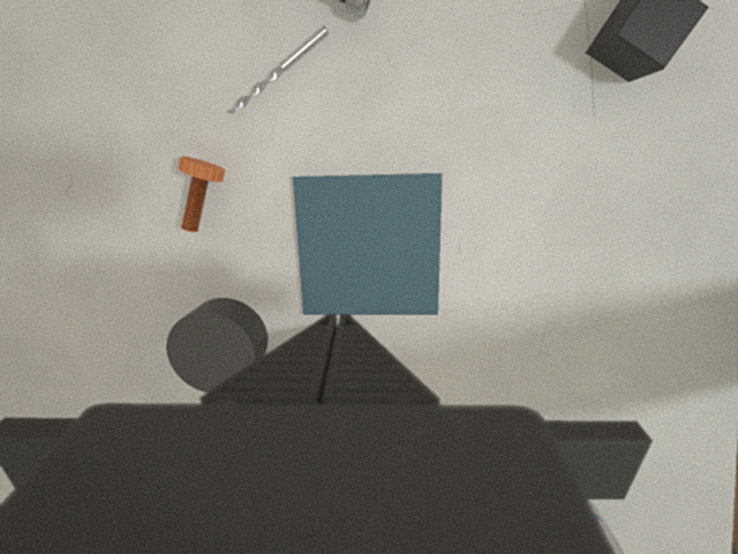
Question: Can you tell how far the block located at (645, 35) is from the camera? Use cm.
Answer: I'd estimate 17.0 cm.

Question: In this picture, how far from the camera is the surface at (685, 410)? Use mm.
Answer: 253 mm.

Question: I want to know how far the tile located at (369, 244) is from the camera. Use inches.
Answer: The depth is 9.0 in.

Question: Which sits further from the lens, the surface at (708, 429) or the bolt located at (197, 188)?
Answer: That's the surface at (708, 429).

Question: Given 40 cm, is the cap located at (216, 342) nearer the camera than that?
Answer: yep

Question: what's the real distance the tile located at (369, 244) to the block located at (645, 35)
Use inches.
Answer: About 6.5 in apart.

